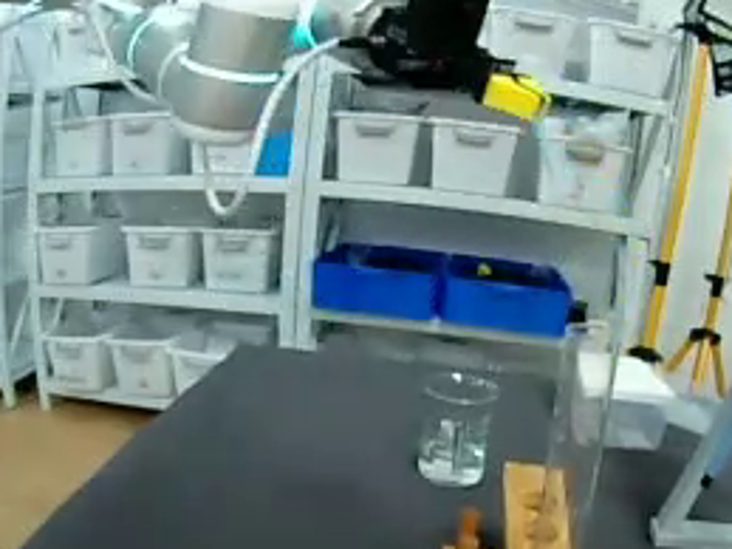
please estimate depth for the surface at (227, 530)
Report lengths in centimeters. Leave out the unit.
40.2

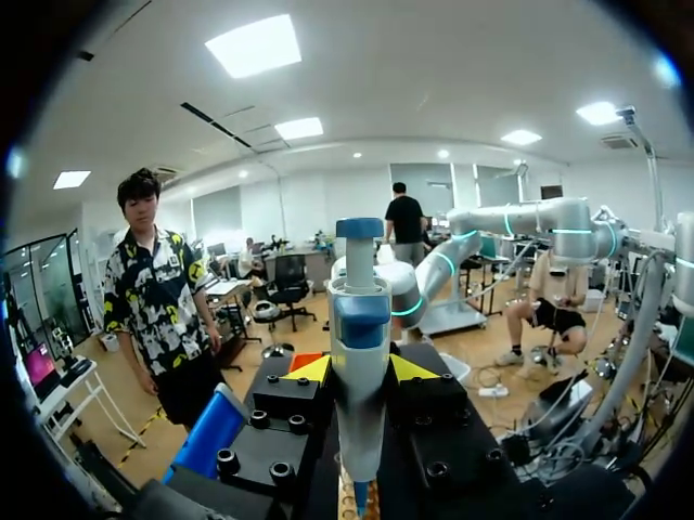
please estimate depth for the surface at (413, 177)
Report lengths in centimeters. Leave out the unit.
523.6

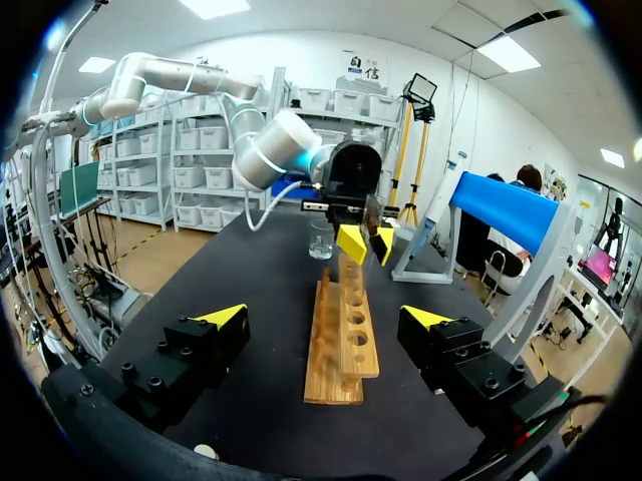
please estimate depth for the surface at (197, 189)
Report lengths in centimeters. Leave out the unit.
193.2

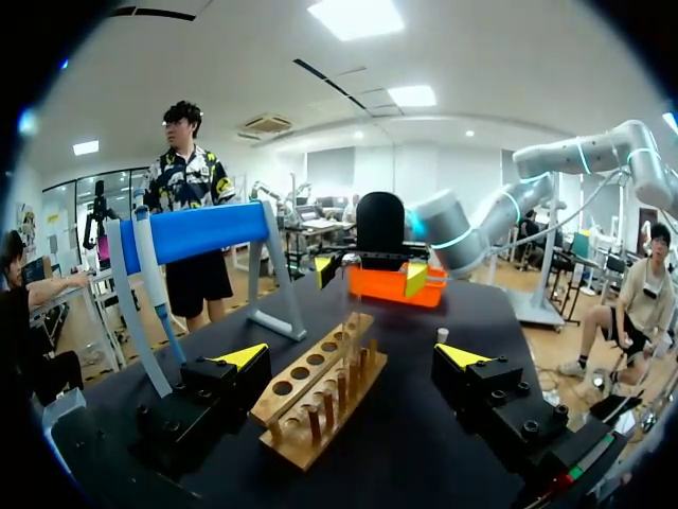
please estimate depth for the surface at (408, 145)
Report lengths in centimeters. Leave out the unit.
479.5

